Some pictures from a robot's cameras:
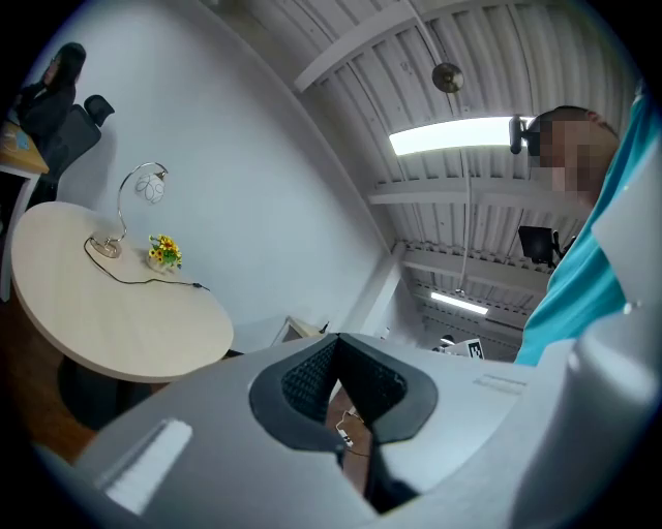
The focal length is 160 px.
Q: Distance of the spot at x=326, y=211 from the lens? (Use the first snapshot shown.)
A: 1.99 metres
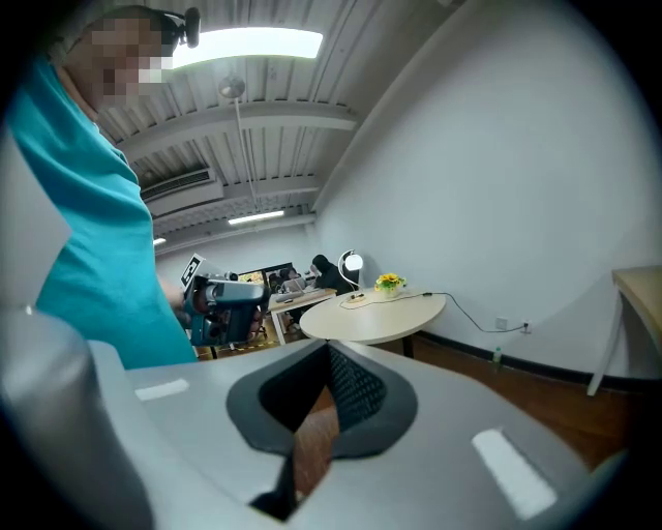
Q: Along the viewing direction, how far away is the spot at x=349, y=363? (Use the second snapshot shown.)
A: 0.08 metres
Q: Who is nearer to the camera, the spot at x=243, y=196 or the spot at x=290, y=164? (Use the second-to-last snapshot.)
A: The spot at x=243, y=196
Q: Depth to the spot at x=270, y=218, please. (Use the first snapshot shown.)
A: 1.55 metres
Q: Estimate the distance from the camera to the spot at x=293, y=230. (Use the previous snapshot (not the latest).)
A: 1.73 metres
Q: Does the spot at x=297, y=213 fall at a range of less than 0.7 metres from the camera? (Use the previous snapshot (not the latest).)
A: No
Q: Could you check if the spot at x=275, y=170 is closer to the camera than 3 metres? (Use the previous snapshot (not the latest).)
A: Yes
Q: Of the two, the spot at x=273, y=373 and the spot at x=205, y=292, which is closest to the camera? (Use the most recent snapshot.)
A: The spot at x=273, y=373
